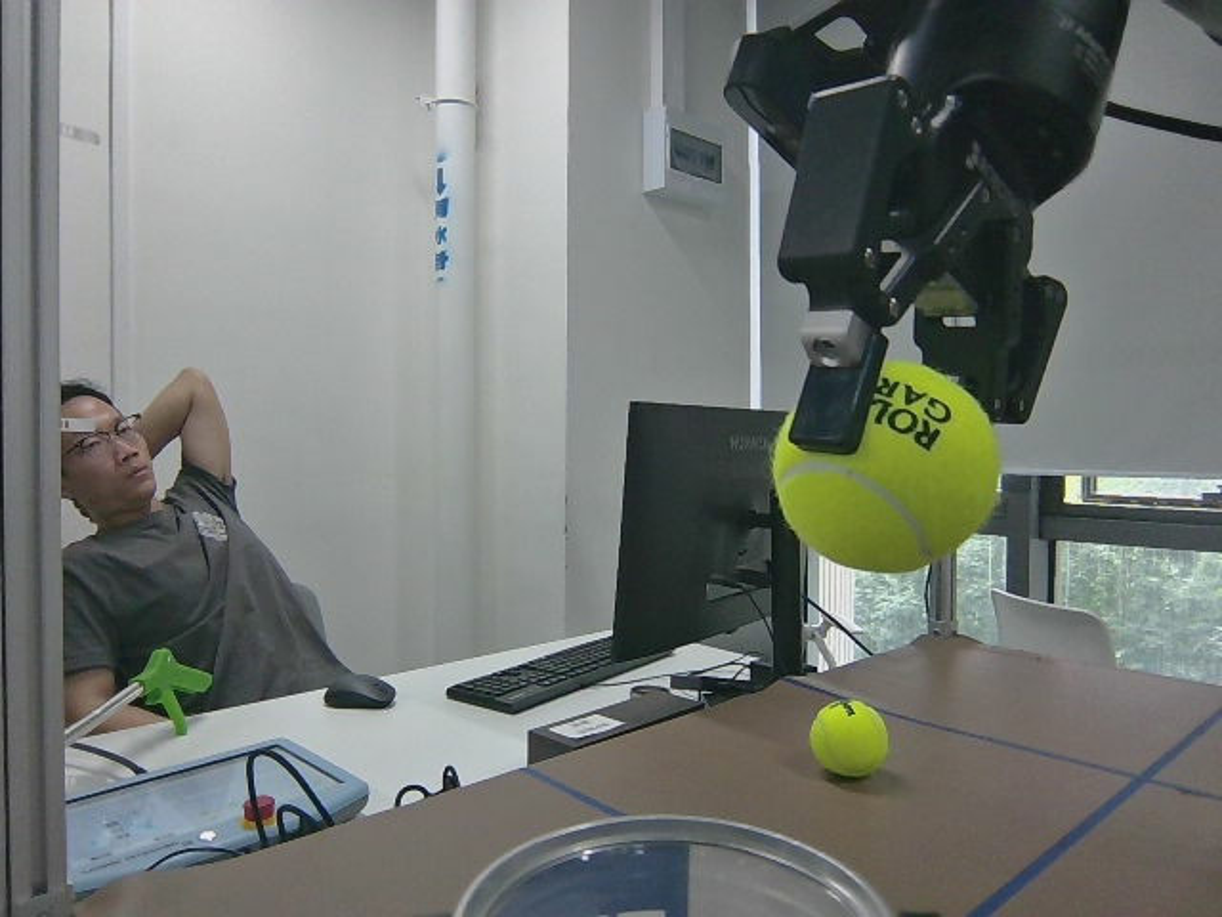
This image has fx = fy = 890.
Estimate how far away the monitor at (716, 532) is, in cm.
121.9
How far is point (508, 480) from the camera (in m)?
2.635
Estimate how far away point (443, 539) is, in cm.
269.5
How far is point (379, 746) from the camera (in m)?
1.151
